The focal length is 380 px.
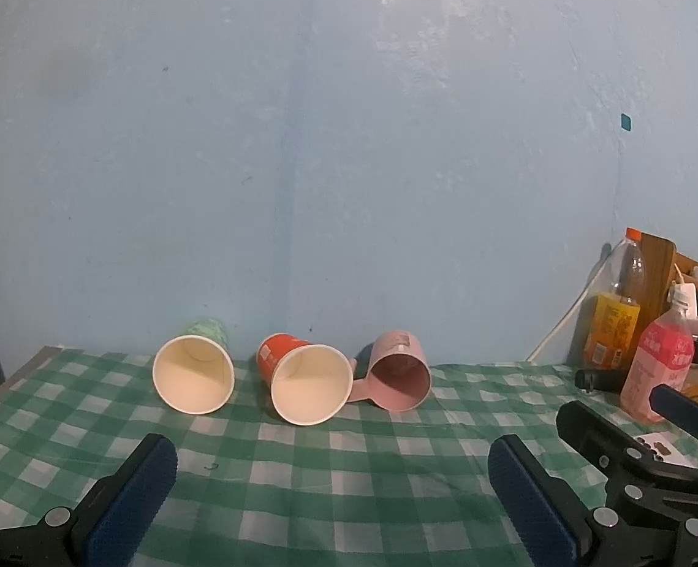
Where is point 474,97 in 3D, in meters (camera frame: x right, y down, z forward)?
(0.179, -0.267, 0.469)

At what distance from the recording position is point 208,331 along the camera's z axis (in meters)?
0.394

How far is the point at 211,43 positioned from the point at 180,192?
0.673 feet

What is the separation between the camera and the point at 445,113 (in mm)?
469

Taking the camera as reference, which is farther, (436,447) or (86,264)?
(86,264)

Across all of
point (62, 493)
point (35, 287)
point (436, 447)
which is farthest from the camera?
point (35, 287)

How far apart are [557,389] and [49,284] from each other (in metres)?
0.786

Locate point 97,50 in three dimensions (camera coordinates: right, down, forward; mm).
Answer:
(-335, -337, 359)

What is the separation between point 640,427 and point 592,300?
260 mm

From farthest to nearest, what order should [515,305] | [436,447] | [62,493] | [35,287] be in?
[515,305] > [35,287] > [436,447] > [62,493]

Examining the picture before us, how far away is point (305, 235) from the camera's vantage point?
48.1 cm

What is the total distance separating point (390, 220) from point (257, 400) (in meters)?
0.283

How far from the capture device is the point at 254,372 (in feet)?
1.535

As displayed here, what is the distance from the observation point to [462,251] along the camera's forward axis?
1.721 ft

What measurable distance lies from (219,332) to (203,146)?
0.234 metres

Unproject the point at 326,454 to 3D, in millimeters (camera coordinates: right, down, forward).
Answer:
(-20, 160, 328)

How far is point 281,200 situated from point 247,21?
0.257m

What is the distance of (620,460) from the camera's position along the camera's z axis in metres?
0.100

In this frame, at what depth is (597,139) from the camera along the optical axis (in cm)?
51.9

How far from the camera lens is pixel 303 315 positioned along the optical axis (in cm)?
50.7

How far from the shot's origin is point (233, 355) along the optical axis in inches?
19.67

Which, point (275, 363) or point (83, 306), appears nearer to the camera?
point (275, 363)
